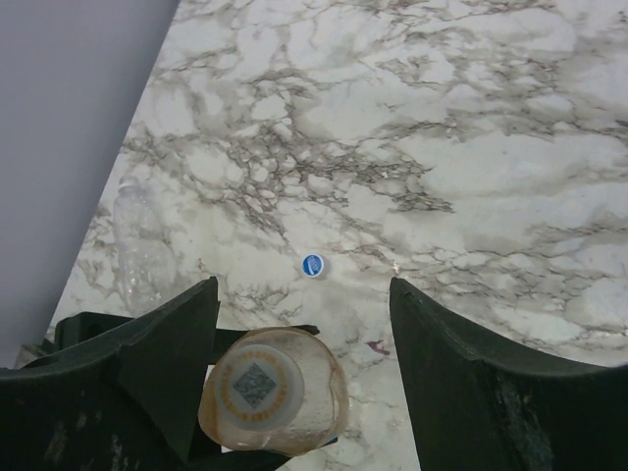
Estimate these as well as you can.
* **distance, fingertips to the white cap seen at x=273, y=392:** 3.9 cm
